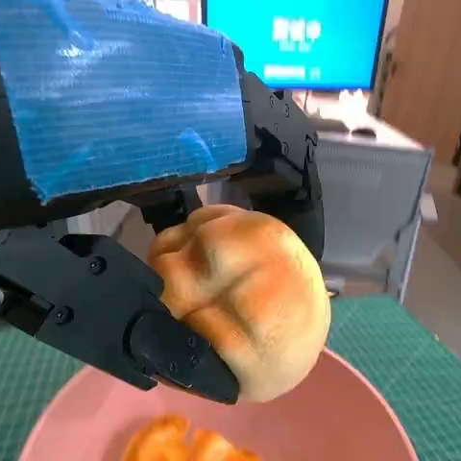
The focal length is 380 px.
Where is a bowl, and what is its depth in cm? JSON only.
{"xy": [362, 408], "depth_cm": 23.7}
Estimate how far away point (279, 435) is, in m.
0.269
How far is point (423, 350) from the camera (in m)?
0.418
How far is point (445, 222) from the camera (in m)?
2.628
